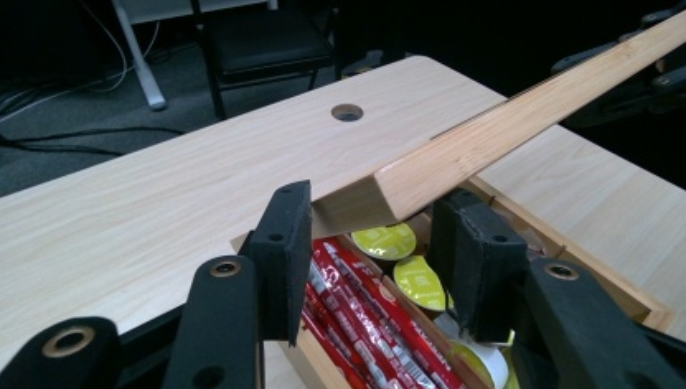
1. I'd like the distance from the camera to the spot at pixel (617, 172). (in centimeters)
Roughly 47.1 cm.
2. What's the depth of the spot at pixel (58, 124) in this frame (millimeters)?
Roughly 1555 mm.
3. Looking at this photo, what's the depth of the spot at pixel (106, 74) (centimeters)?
Roughly 183.3 cm.
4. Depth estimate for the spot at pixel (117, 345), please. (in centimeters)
Roughly 5.7 cm.
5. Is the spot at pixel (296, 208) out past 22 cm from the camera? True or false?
False.
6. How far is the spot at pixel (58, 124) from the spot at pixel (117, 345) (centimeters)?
Roughly 196.0 cm.
